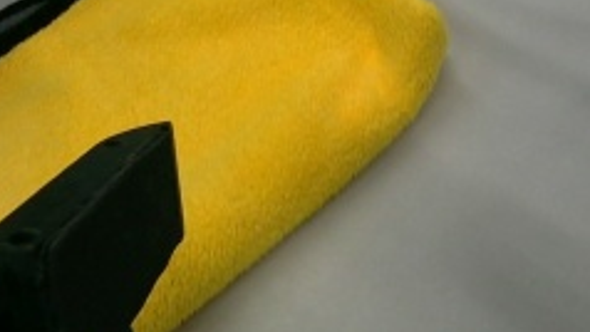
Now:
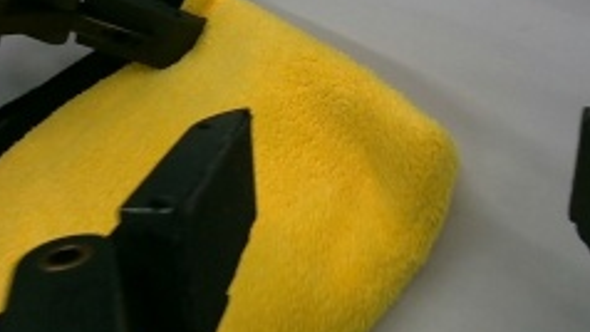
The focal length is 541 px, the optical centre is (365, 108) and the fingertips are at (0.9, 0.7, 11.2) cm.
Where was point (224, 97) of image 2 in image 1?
out of view
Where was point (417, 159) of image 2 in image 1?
[416, 30]
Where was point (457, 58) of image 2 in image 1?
out of view
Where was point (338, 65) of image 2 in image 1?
out of view
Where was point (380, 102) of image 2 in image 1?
out of view
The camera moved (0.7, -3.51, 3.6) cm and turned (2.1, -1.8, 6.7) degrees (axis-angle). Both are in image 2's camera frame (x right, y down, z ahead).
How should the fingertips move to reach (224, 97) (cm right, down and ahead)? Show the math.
In image 1: out of view, so can't triangulate
Estimated depth ≈ 20.7 cm
Right of the camera = (x − centre x) × depth / focal length = (224 − 365) × 20.7 / 541 = -5.4 cm
Down from the camera = (y − centre y) × depth / focal length = (97 − 108) × 20.7 / 541 = -0.4 cm
Offset = (right, down, depth) − fingertips = (-5.4, -0.4, 20.7) − (0.9, 0.7, 11.2) = (-6.3, -1.1, 9.5) cm
Between the fingers? no
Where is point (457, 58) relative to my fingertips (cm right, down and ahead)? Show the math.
In image 1: out of view, so can't triangulate
Estimated depth ≈ 19.2 cm
Right of the camera = (x − centre x) × depth / focal length = (457 − 365) × 19.2 / 541 = 3.3 cm
Down from the camera = (y − centre y) × depth / focal length = (58 − 108) × 19.2 / 541 = -1.8 cm
Offset = (right, down, depth) − fingertips = (3.3, -1.8, 19.2) − (0.9, 0.7, 11.2) = (2.4, -2.5, 8.0) cm
Between the fingers? no
